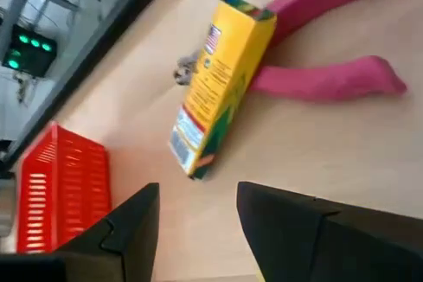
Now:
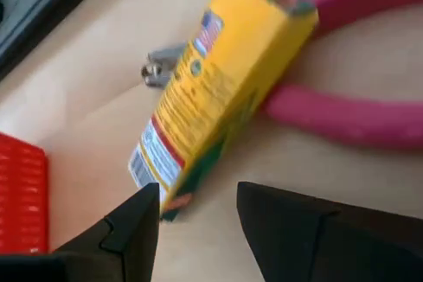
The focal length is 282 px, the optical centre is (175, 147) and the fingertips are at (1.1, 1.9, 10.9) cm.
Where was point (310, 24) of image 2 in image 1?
[272, 24]
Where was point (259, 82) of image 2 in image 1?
[246, 66]
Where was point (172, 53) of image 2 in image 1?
[195, 57]
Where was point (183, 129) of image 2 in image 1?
[202, 106]
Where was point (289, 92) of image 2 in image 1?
[267, 70]
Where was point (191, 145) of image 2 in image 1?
[208, 116]
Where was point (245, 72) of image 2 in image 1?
[235, 61]
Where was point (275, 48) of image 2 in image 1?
[252, 43]
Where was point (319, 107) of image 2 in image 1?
[286, 76]
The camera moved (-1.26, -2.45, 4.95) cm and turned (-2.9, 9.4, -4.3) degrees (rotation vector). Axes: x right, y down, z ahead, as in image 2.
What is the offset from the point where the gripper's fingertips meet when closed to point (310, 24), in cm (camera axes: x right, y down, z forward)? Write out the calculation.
In image 1: (272, 24)
Lens distortion: small
Corrected for the turn = (272, 24) rotated by (2.9, -9.4, 4.3) degrees = (233, 18)
Shift in x = 233 - 310 = -77 px
Pixels from centre = 233 - 175 = 58 px
Depth = (focal length * move right - pixels from centre * move ahead) / shift = (282 * (-1.26) - 58 * 4.95) / (-77) = (-355.32 - 287.1) / (-77) = -642.42 / (-77) = 8.3 cm
Right of the camera = (x - centre x) * depth / focal length = (310 - 175) * 8.3 / 282 = 4.0 cm
Down from the camera = (y - centre y) * depth / focal length = (24 - 147) * 8.3 / 282 = -3.6 cm
Offset = (right, down, depth) - fingertips = (4.0, -3.6, 8.3) - (1.1, 1.9, 10.9) = (2.9, -5.5, -2.6) cm
Between the fingers? no
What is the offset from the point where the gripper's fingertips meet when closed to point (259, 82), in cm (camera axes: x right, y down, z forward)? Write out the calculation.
In image 1: (246, 66)
Lens distortion: small
Corrected for the turn = (246, 66) rotated by (2.9, -9.4, 4.3) degrees = (205, 57)
Shift in x = 205 - 259 = -54 px
Pixels from centre = 205 - 175 = 30 px
Depth = (focal length * move right - pixels from centre * move ahead) / shift = (282 * (-1.26) - 30 * 4.95) / (-54) = (-355.32 - 148.5) / (-54) = -503.82 / (-54) = 9.3 cm
Right of the camera = (x - centre x) * depth / focal length = (259 - 175) * 9.3 / 282 = 2.8 cm
Down from the camera = (y - centre y) * depth / focal length = (82 - 147) * 9.3 / 282 = -2.1 cm
Offset = (right, down, depth) - fingertips = (2.8, -2.1, 9.3) - (1.1, 1.9, 10.9) = (1.7, -4.0, -1.6) cm
Between the fingers? no
